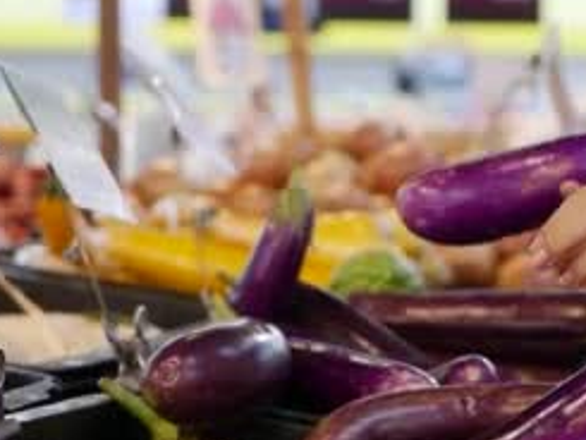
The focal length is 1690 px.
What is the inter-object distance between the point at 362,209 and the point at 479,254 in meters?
0.37

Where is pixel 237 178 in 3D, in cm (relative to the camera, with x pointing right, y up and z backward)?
(-12, 9, -361)

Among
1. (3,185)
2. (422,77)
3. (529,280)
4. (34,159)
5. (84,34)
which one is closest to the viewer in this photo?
(529,280)

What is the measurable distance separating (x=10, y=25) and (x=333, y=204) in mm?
8537

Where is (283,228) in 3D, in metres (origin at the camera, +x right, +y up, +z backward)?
(-0.01, -0.01, -1.93)

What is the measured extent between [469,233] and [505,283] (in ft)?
4.41

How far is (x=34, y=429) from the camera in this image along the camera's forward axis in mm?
1524

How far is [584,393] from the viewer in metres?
1.34

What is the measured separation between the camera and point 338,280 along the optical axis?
2336mm

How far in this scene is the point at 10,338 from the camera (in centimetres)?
218

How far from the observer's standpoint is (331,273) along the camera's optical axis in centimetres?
268

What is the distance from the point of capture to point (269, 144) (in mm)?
3916

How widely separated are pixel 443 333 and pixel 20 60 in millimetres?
10235

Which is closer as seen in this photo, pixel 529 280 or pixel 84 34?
pixel 529 280

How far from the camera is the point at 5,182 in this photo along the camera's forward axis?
14.0 feet

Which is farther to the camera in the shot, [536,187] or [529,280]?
[529,280]

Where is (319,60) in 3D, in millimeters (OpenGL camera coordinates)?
(180, 1071, -11476)

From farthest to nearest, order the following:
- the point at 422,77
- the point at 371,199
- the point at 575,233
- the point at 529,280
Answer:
the point at 422,77, the point at 371,199, the point at 529,280, the point at 575,233

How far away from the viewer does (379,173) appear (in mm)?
3615

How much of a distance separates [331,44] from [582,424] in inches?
367

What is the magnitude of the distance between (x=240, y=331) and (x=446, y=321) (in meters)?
0.35

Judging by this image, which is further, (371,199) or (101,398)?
(371,199)

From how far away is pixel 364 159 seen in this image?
3.88 meters
